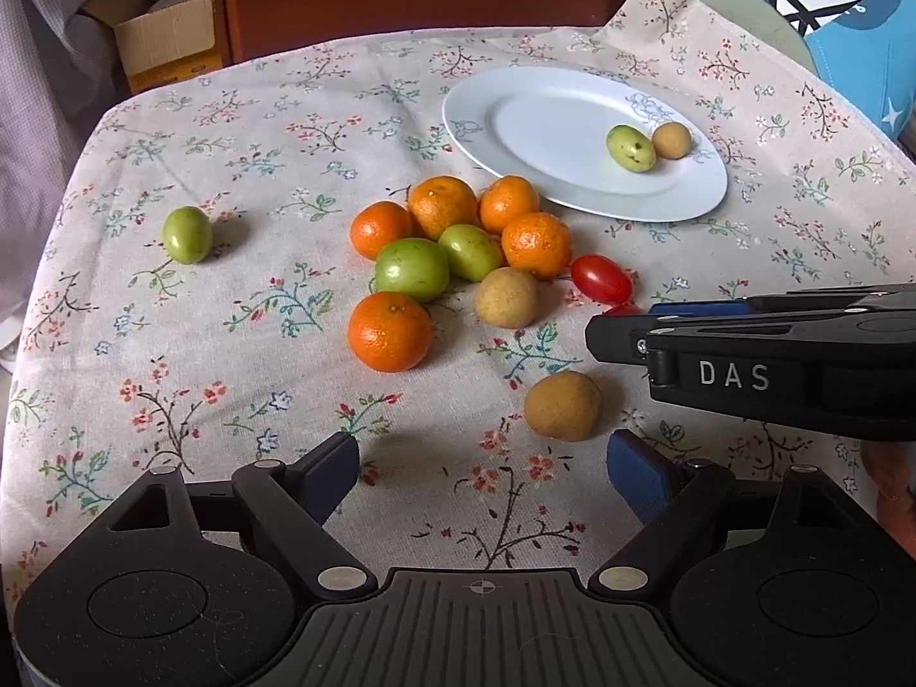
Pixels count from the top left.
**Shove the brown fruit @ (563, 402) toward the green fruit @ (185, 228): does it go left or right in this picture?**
Left

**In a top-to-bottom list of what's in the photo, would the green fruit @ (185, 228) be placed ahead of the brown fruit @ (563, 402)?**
Yes

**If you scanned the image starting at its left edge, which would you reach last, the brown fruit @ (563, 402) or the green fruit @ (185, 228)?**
The brown fruit

